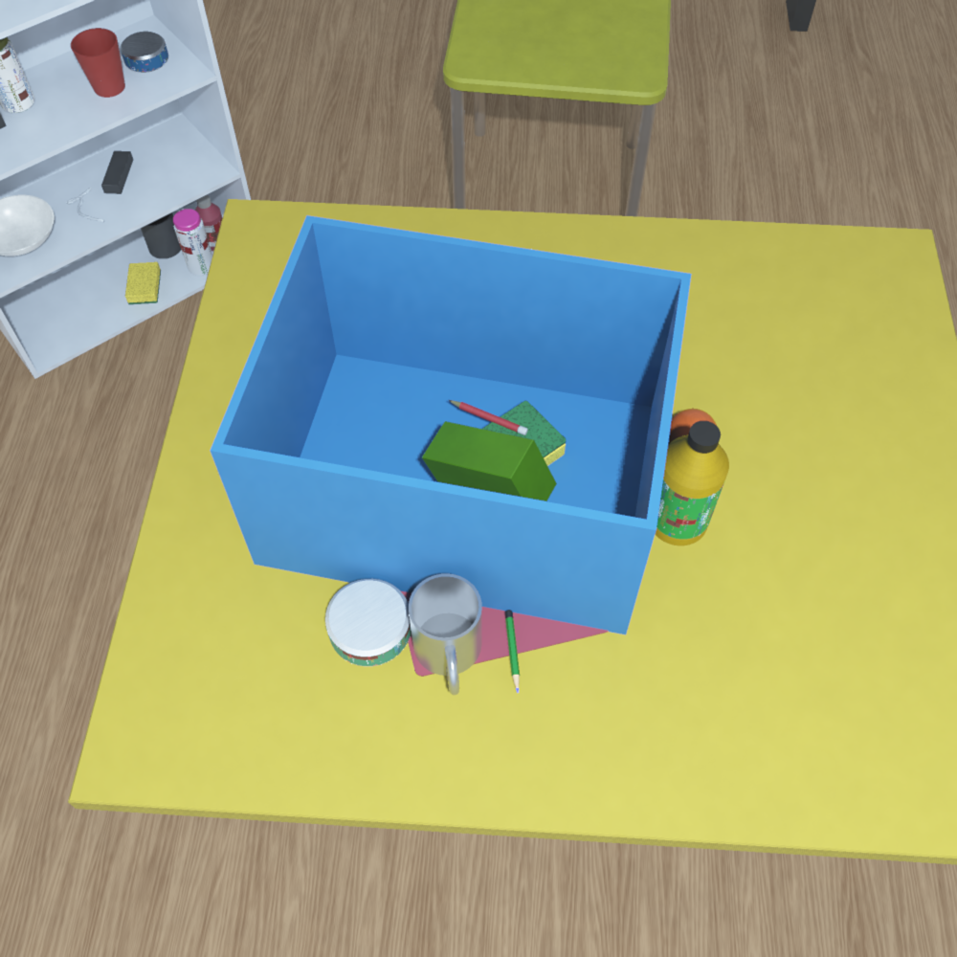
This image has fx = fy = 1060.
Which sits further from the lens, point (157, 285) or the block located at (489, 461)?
point (157, 285)

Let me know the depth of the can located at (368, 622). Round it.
106 centimetres

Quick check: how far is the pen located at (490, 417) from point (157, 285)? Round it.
143 centimetres

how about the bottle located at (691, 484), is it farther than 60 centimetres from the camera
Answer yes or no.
yes

